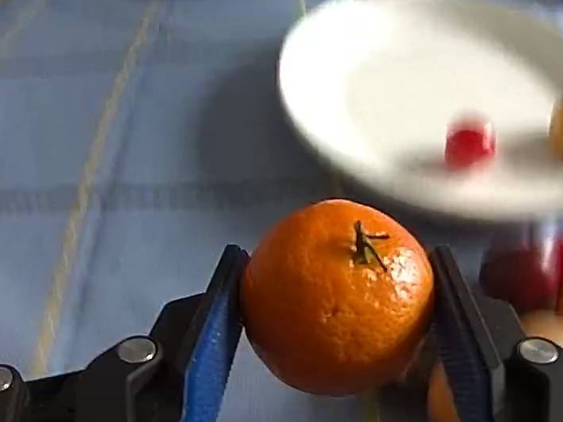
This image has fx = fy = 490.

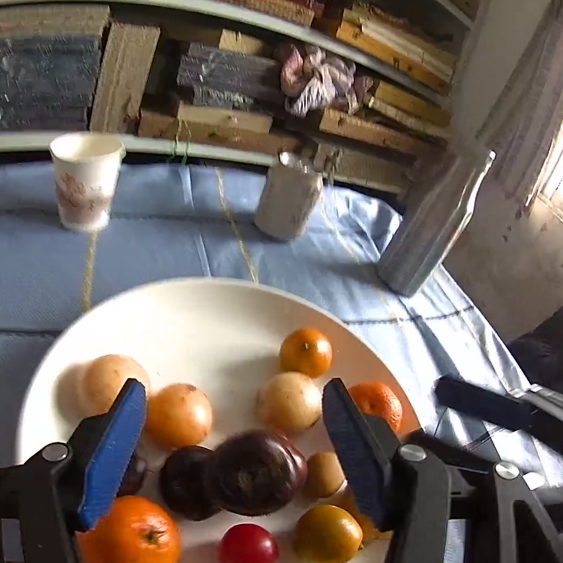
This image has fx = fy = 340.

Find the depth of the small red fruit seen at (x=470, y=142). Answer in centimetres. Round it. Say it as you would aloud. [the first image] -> twenty-seven centimetres
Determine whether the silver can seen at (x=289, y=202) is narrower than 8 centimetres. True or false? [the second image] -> true
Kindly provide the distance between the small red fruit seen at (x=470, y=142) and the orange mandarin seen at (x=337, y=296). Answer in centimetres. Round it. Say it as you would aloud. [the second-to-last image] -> twenty centimetres
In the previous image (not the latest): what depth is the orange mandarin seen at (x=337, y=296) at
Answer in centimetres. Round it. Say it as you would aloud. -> nine centimetres
